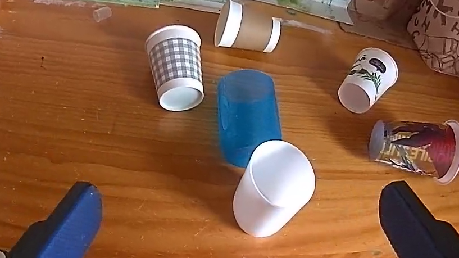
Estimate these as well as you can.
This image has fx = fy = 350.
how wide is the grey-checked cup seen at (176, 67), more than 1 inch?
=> yes
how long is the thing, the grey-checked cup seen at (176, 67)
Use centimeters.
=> 10.4 centimeters
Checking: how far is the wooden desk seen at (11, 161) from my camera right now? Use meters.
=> 0.313 meters
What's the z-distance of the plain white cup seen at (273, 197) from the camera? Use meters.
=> 0.267 meters
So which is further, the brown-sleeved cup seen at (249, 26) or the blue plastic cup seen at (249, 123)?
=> the brown-sleeved cup
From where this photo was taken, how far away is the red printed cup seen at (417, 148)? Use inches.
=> 15.0 inches
